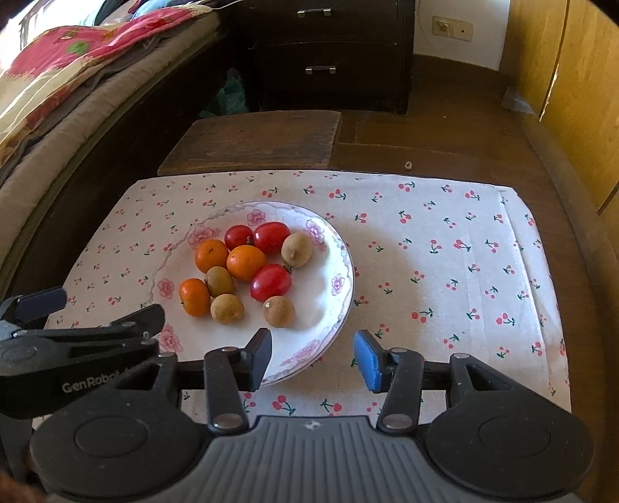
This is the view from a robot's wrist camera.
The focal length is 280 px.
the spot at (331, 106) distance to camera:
84.4 cm
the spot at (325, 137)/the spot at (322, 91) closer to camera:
The spot at (325, 137)
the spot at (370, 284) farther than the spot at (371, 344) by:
14.2 cm
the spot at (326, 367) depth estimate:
21.9 cm
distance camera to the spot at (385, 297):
24.6 cm
